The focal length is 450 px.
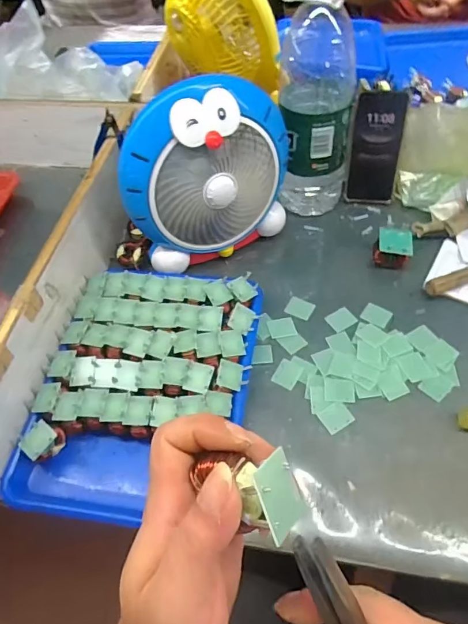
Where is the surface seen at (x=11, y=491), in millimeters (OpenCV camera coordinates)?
(-243, 196, 493)

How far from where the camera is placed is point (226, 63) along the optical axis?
0.811 meters

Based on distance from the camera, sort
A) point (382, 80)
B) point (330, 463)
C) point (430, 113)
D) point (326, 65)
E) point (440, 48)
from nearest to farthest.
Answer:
point (330, 463)
point (326, 65)
point (430, 113)
point (382, 80)
point (440, 48)

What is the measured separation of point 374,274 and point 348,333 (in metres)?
0.123

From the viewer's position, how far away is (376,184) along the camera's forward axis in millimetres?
733

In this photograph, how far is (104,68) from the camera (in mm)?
785

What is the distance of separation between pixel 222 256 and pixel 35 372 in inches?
12.28

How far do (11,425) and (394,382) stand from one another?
0.447 metres

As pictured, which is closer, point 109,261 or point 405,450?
point 405,450

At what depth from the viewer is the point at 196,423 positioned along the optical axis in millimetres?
232

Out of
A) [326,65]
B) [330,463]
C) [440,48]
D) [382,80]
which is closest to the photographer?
[330,463]

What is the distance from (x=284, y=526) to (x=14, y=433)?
1.319ft

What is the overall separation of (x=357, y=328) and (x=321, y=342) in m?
0.052

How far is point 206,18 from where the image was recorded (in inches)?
30.00

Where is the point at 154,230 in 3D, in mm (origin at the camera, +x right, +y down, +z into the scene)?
(-107, -109, 602)

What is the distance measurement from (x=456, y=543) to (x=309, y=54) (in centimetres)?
58.7

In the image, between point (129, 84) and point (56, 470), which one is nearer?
point (56, 470)

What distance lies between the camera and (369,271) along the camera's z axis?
2.226 feet

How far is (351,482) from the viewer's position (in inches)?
19.14

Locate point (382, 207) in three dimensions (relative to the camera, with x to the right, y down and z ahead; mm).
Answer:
(246, -172, 743)

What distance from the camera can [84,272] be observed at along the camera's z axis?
639 mm

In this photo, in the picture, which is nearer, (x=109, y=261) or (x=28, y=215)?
(x=109, y=261)

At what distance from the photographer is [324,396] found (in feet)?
1.786
